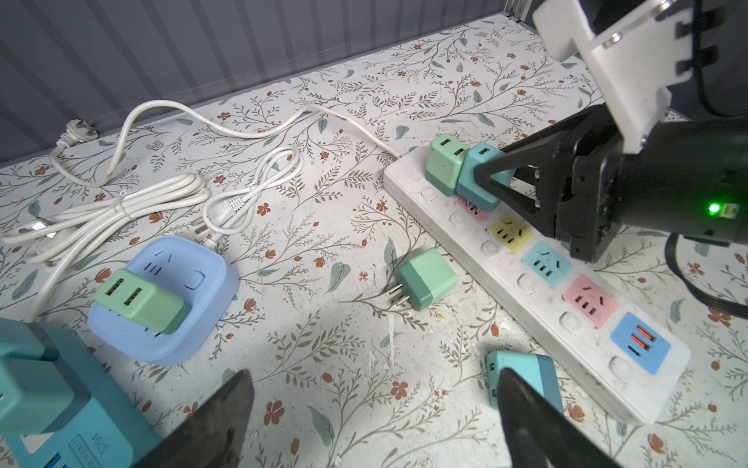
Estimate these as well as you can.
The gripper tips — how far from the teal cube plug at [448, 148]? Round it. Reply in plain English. The Euclidean distance from the gripper fingertips to the teal cube plug at [448, 148] is 22 cm.
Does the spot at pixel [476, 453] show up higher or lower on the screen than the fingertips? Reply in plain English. The spot at pixel [476, 453] is lower in the image.
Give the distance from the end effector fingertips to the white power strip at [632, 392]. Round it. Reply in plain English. The straight-line distance between the gripper tips and the white power strip is 22 cm.
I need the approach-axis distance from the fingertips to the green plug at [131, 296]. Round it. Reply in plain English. The along-axis distance from the fingertips to the green plug at [131, 296] works out to 9 cm.
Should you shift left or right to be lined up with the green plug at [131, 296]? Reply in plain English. From the hand's current position, the green plug at [131, 296] is to the left.
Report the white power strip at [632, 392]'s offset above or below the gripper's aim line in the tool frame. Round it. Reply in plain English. The TCP, moving up or down in the gripper's own frame to center on the white power strip at [632, 392], needs to go 10 cm down.
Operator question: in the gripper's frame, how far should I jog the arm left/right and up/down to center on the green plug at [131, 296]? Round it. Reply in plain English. In the gripper's frame, pointing the fingers straight at the green plug at [131, 296] calls for a shift of 17 cm left and 3 cm down.
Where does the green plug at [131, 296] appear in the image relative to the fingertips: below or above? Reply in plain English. In the image, the green plug at [131, 296] is above the fingertips.
